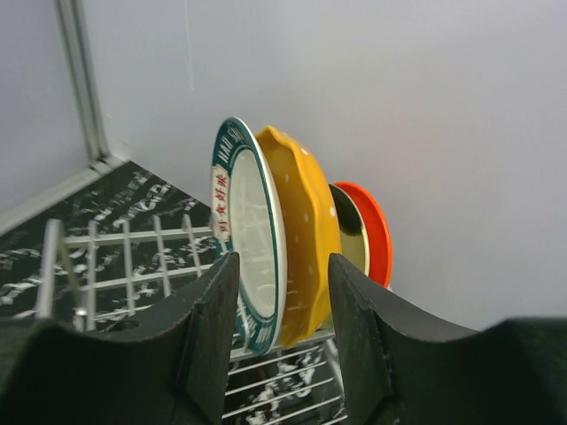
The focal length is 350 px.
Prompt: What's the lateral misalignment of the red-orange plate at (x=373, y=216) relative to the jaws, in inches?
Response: 3.2 in right to line up with the red-orange plate at (x=373, y=216).

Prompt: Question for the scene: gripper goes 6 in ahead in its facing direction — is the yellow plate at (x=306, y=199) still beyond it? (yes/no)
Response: no

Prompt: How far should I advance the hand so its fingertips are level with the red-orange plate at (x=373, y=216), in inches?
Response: About 4.9 in.

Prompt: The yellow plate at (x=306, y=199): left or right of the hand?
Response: The yellow plate at (x=306, y=199)? right.

